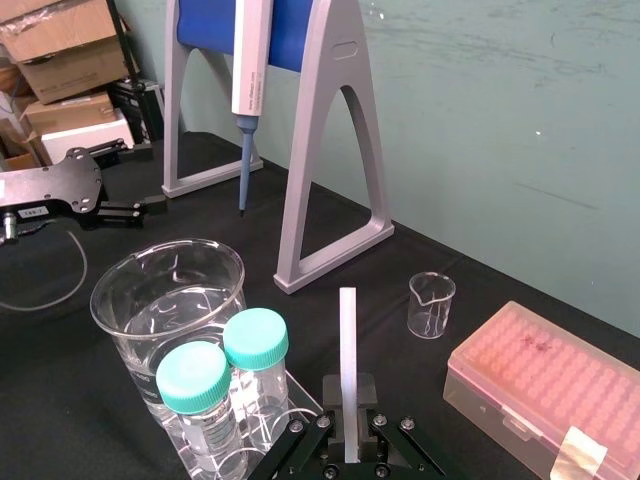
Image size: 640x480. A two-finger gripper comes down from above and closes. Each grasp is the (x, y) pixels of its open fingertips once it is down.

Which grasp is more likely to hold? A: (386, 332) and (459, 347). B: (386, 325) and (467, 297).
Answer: B

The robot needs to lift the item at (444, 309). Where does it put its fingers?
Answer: [[394, 303], [461, 317]]

